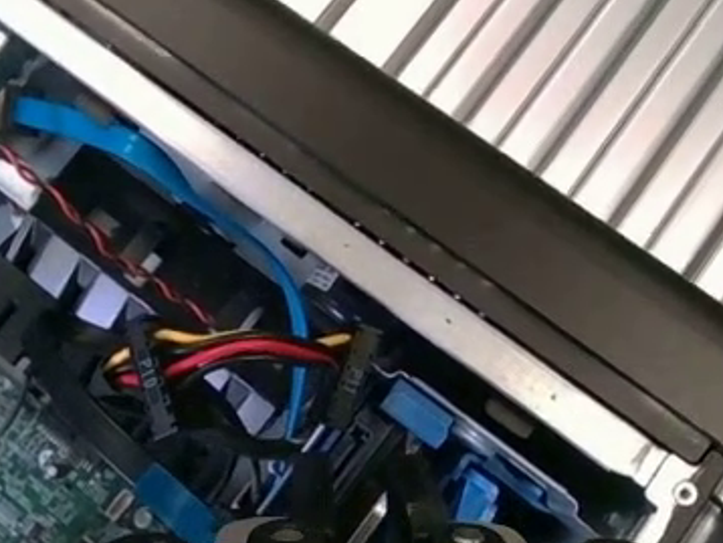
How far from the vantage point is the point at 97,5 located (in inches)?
7.48

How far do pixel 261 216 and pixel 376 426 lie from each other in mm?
57

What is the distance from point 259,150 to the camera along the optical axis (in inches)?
7.27

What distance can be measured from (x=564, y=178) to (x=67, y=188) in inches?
8.83

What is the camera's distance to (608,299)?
0.591 ft

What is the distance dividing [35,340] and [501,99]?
262 mm

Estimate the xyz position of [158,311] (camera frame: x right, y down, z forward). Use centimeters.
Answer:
(-6.3, 1.3, 24.4)

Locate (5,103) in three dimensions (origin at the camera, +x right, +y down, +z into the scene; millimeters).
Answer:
(-101, -47, 216)

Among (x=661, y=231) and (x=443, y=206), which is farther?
(x=661, y=231)

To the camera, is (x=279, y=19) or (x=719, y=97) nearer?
(x=279, y=19)

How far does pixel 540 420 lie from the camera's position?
0.177 m

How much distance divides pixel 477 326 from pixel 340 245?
0.116ft

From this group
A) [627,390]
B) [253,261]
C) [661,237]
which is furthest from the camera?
[661,237]

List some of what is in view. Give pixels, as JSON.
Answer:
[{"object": "blue flat cable", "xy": [160, 170]}]

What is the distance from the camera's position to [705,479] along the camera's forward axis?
17.5 centimetres

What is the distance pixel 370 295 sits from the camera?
180 millimetres

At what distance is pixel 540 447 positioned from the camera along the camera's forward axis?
18.7 centimetres

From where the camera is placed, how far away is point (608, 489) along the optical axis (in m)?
0.187
